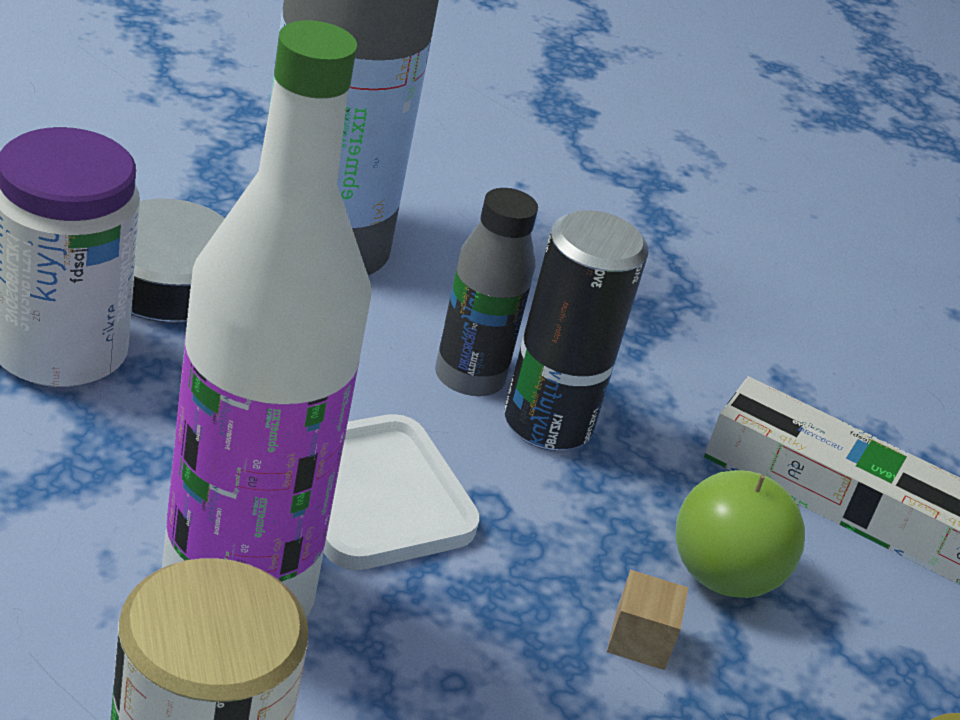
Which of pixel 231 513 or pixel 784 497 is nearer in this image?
pixel 231 513

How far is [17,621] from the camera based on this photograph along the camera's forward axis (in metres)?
0.78

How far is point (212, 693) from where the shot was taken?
627mm

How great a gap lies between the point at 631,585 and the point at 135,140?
492 mm

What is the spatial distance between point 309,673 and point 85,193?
264 millimetres

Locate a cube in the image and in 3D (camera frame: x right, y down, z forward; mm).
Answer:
[647,620], at (82, 127, 812)

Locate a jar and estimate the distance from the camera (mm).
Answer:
(66, 255), 846 mm

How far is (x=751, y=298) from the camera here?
3.626 ft

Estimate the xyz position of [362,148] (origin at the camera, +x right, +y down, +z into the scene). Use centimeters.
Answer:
(-6.9, -12.4, 97.4)

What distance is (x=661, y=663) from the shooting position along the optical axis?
82.6 centimetres

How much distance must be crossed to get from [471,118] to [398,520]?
43.8 centimetres

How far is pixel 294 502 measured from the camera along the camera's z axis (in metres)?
0.74

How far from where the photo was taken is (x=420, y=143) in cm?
118.0

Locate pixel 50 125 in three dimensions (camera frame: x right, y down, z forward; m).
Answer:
(-0.286, -0.156, 1.108)

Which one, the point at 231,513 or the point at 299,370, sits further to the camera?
the point at 231,513

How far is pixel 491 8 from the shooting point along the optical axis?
1370mm

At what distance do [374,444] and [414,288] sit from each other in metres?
0.16

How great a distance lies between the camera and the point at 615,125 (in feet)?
4.12

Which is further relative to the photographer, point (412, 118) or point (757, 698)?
point (412, 118)
